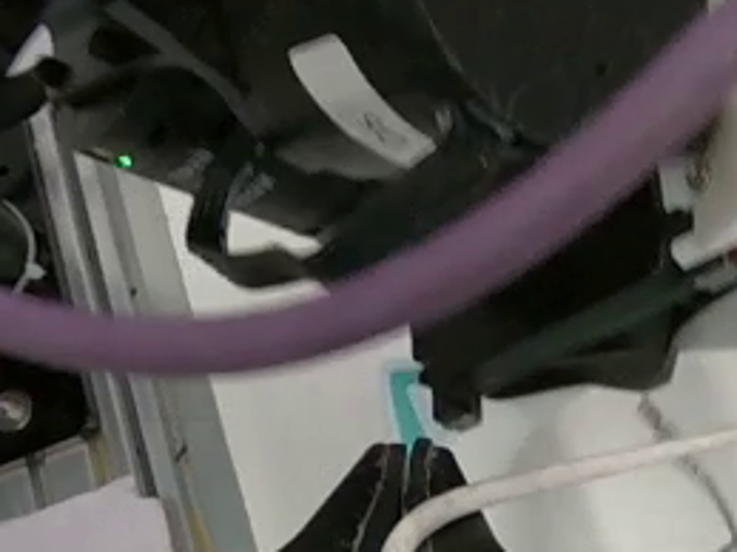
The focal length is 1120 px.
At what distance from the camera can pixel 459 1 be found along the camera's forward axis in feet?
0.484

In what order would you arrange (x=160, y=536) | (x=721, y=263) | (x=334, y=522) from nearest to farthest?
(x=334, y=522)
(x=721, y=263)
(x=160, y=536)

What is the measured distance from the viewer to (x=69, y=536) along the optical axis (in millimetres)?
505

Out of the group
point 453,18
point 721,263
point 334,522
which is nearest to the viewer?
point 334,522

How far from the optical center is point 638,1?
16.4 centimetres

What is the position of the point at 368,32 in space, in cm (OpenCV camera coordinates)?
(0.0, -3.3, 15.4)

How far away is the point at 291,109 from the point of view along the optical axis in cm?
17.5

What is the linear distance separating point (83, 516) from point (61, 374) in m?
0.068

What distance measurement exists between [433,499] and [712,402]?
370 millimetres

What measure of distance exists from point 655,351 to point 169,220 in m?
0.331

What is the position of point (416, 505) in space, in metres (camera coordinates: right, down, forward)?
(0.005, 0.025, 0.119)

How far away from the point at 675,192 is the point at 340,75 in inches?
3.50

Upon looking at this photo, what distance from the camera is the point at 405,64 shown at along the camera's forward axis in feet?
0.504

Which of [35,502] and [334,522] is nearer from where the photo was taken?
[334,522]

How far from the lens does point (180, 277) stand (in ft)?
1.778

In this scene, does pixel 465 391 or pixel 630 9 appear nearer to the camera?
pixel 630 9

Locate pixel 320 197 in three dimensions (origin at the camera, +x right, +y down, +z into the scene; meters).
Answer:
(-0.008, -0.014, 0.199)

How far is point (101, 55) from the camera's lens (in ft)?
0.613

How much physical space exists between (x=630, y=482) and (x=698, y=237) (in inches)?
10.11

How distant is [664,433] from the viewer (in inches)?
18.01

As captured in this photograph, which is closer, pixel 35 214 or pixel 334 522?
pixel 334 522

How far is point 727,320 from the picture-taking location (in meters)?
0.292

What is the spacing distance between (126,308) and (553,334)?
0.346m
